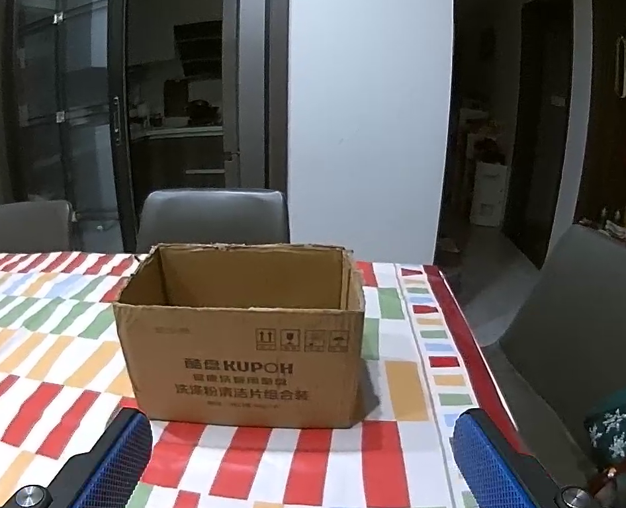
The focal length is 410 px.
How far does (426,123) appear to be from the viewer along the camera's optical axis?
1.424m

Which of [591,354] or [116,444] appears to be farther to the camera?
[591,354]

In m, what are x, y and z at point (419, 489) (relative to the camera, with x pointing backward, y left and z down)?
(-0.327, -0.102, 0.218)

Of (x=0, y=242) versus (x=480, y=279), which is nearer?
(x=0, y=242)

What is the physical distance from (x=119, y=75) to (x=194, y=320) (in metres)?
1.604

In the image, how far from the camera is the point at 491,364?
2.801ft

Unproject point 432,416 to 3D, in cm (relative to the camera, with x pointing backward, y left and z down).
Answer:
(-42.0, -13.6, 18.0)

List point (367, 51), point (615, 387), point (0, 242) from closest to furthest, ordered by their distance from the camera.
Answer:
point (615, 387) → point (0, 242) → point (367, 51)

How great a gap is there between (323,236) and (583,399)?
1.165m

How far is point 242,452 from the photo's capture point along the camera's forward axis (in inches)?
14.51

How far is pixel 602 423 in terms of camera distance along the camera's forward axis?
1.589 ft

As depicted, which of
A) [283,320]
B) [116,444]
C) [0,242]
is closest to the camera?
[116,444]

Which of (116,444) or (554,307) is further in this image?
(554,307)

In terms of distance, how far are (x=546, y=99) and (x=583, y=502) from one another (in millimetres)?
3365

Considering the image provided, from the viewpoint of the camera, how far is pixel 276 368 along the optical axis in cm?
36.4

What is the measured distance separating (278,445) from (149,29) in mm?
3966

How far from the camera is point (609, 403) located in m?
0.491

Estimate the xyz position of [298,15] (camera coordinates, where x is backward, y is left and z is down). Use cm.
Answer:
(-130.5, 4.8, -87.2)

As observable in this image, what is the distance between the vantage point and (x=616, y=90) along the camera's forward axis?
5.922 feet

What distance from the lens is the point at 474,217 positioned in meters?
3.502

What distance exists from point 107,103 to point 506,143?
3.172 m

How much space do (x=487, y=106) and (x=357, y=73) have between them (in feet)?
8.999

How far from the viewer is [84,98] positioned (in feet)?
5.168
